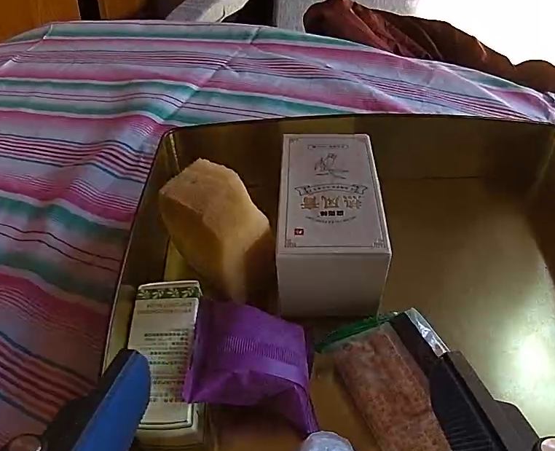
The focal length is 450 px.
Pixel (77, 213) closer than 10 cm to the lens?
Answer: No
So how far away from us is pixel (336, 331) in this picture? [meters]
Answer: 0.203 m
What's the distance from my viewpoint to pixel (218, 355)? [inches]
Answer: 6.7 in
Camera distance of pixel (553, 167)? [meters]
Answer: 0.276 m
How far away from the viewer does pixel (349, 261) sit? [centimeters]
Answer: 19.5 cm
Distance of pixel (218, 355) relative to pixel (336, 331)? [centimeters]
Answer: 6.0 cm
